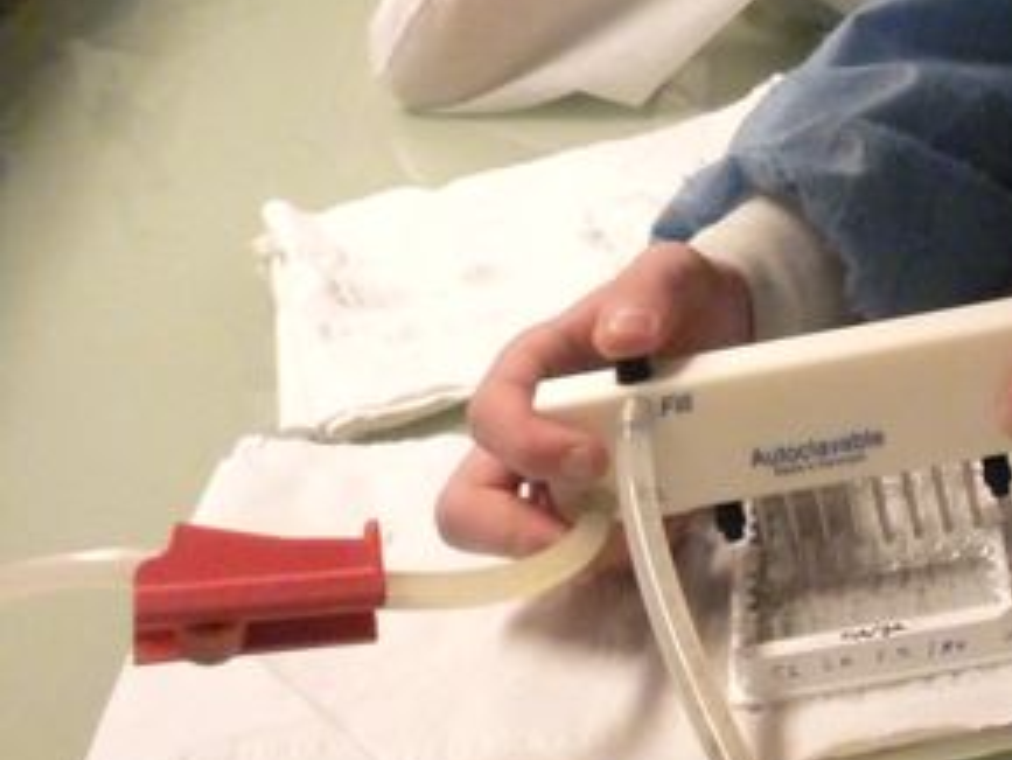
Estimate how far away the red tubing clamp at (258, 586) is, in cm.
69.0
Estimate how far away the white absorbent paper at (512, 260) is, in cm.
105.4
